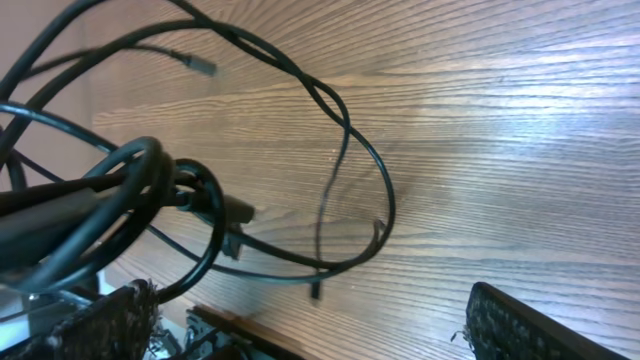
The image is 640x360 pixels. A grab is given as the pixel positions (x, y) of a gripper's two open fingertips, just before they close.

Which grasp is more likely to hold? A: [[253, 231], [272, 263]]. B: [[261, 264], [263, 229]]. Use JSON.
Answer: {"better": "A", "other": "slips"}

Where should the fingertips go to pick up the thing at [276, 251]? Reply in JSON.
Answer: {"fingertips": [[266, 229], [297, 304]]}

